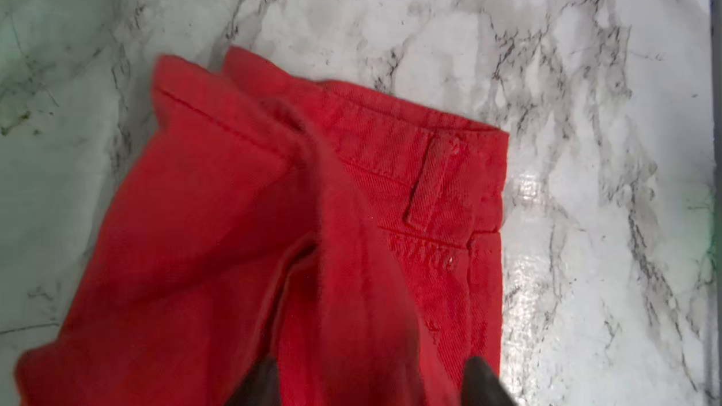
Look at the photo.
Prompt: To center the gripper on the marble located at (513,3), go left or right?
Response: right

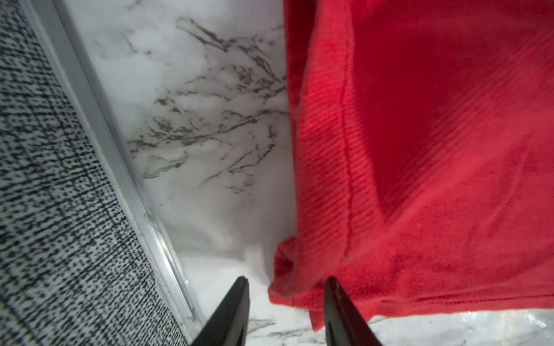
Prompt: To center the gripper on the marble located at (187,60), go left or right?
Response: left

